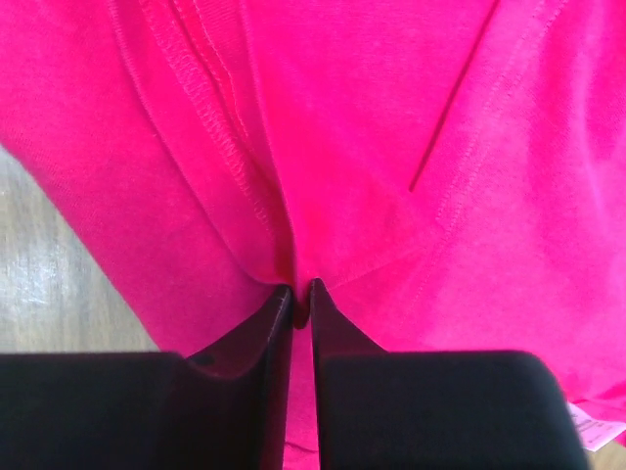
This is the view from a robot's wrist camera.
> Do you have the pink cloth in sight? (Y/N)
Y
